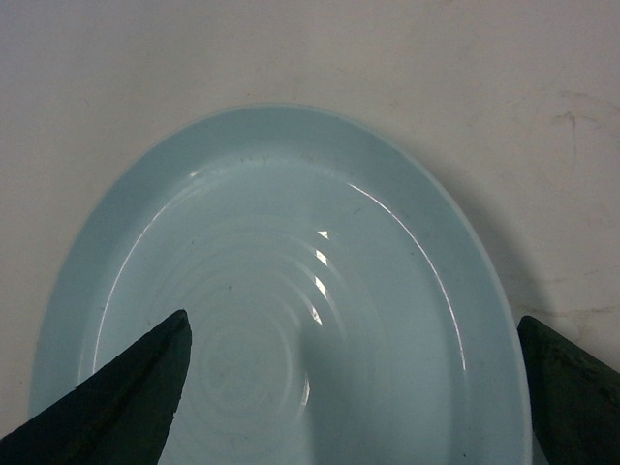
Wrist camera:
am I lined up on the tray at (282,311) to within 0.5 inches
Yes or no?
no
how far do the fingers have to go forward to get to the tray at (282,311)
About 24 millimetres, forward only.
